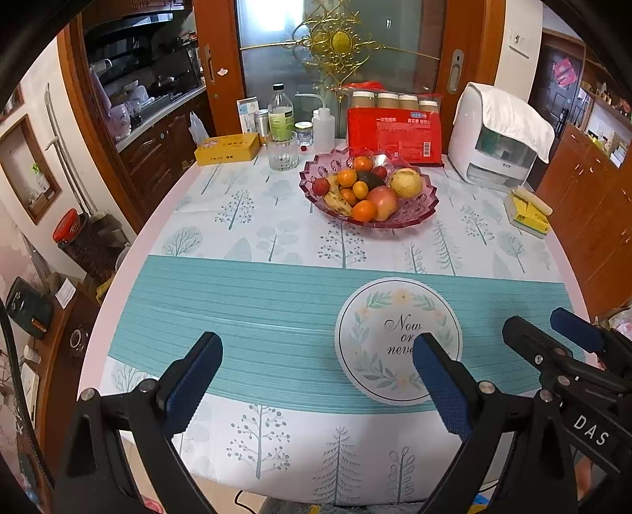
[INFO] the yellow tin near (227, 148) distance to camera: 59.4 centimeters
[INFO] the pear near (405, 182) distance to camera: 41.8 centimeters
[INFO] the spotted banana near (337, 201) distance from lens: 43.3 centimeters
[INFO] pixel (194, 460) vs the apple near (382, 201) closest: pixel (194, 460)
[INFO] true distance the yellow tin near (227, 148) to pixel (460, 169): 66.8 centimeters
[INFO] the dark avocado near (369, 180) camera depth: 47.4 centimeters
